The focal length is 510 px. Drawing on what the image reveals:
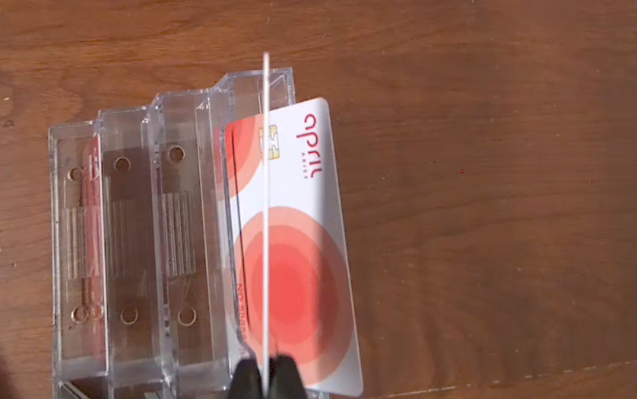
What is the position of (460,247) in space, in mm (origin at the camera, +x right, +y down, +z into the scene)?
(76, 21, 302)

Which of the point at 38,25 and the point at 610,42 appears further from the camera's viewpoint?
the point at 610,42

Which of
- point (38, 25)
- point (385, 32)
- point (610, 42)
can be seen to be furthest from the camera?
point (610, 42)

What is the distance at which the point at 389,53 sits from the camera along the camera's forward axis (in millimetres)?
296

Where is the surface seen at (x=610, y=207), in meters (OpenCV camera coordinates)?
(0.170, 0.001, 0.330)

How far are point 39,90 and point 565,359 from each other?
31.2cm

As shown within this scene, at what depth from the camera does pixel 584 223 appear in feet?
1.064

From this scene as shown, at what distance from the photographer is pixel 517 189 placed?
0.314 m

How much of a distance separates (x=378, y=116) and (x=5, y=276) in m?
0.205

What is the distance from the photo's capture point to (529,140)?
0.317 metres

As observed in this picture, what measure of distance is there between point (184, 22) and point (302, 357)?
0.212 meters

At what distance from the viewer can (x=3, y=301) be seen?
239 mm

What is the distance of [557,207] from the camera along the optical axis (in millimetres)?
320

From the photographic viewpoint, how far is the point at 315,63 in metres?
0.283

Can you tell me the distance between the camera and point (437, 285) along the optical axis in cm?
29.8

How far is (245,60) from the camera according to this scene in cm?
27.3

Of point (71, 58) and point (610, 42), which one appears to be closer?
point (71, 58)

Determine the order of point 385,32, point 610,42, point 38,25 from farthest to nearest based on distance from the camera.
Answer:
point 610,42 > point 385,32 > point 38,25

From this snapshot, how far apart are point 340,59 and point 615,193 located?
0.183 m

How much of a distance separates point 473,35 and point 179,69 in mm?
178

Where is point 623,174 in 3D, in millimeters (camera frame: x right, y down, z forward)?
(182, -18, 333)
